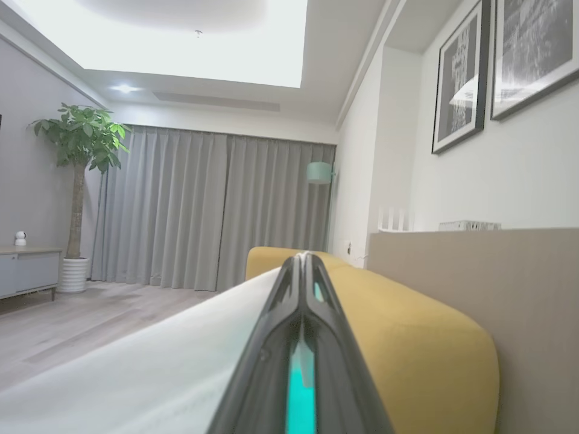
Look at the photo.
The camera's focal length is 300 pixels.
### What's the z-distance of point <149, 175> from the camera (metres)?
4.0

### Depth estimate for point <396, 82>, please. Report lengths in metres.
2.1

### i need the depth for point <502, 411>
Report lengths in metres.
0.6

